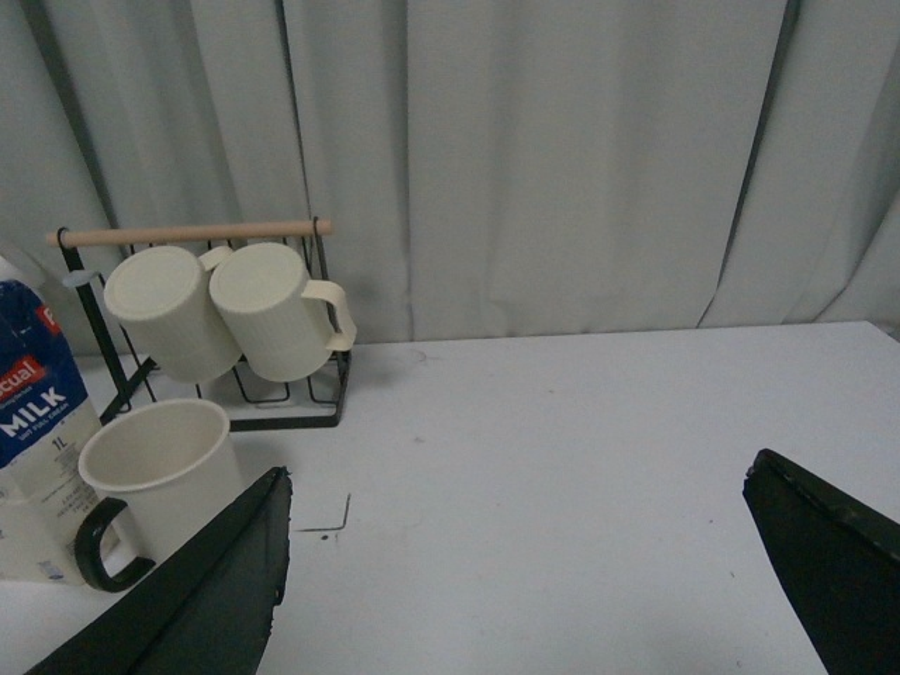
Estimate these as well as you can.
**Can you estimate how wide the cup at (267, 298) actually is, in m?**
0.087 m

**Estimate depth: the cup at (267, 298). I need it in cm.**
42.7 cm

